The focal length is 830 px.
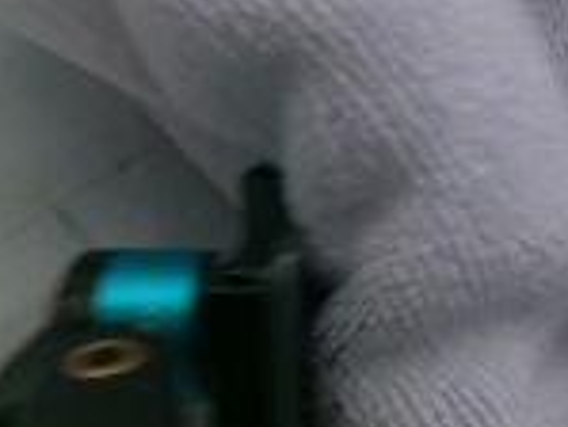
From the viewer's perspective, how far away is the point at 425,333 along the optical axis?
7.2 centimetres

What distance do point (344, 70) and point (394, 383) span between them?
28 millimetres

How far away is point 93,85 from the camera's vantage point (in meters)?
0.120

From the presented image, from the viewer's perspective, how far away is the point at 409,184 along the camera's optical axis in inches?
2.81

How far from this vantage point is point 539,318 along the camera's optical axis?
7.5 cm

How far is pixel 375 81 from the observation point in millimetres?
70

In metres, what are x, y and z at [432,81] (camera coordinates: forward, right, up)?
(0.071, 0.013, 0.011)

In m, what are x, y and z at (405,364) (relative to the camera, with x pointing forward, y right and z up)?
(0.073, 0.011, -0.013)

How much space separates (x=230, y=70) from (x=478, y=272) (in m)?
0.028

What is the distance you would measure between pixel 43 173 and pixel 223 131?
1.56 inches

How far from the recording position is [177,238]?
4.42 inches

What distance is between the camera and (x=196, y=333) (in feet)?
0.242

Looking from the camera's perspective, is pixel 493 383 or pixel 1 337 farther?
pixel 1 337

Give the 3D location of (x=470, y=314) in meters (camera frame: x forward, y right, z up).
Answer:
(0.072, 0.017, -0.009)

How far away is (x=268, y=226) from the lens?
78 mm

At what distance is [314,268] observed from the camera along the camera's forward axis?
0.076 m

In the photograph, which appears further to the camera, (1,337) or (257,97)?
(1,337)

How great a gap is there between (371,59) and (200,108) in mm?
18

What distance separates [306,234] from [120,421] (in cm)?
2.4
